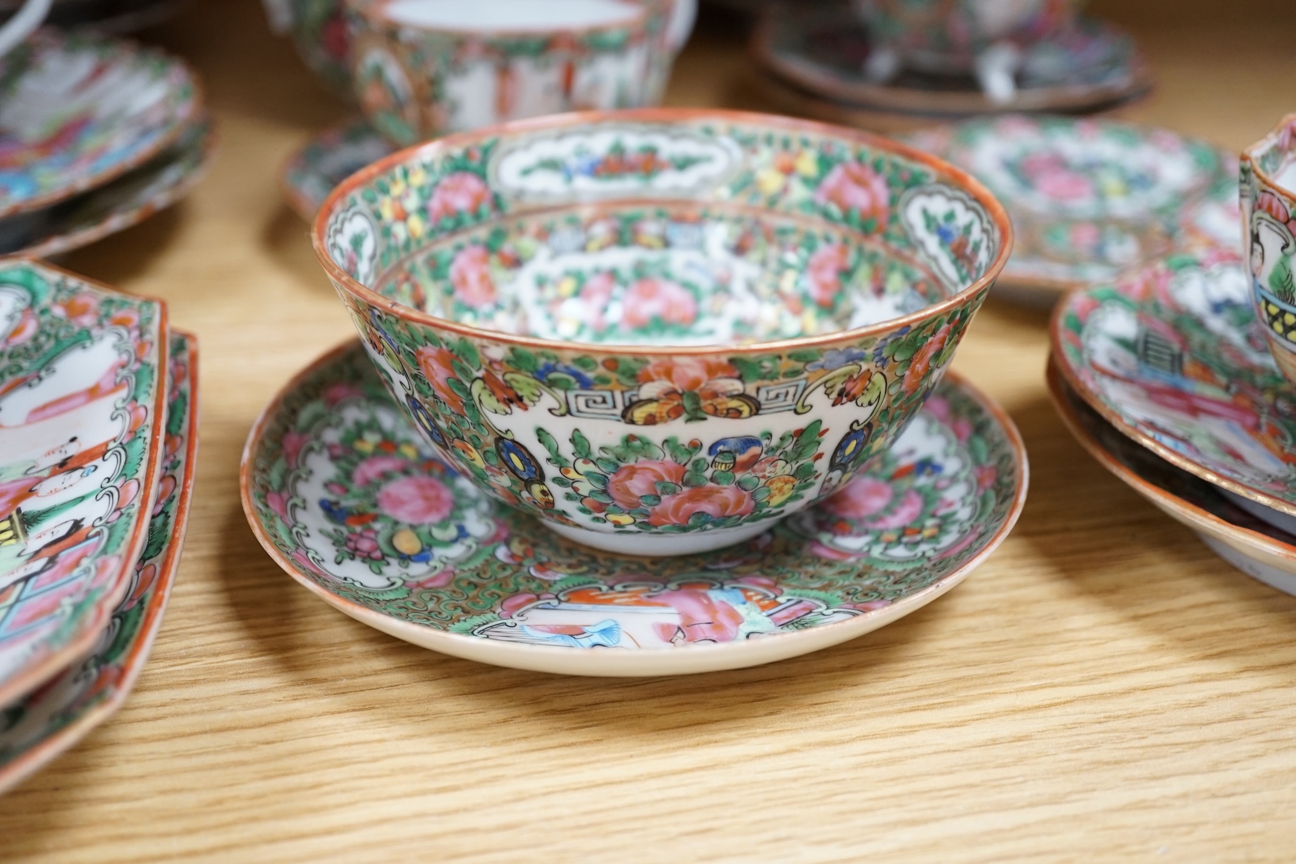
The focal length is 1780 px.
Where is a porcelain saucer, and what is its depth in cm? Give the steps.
Pixel: (585, 596)
Opposite edges: (248, 519), (986, 551)
Apparent size = √((986 − 248)² + (551 − 519)²) = 739 px
Actual size ≈ 12.1 cm
Depth = focal length × actual size ÷ apparent size = 1780 × 12.1 ÷ 739 = 29.1 cm
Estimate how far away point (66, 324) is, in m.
0.315
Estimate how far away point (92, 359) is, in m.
0.304
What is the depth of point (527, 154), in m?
0.349
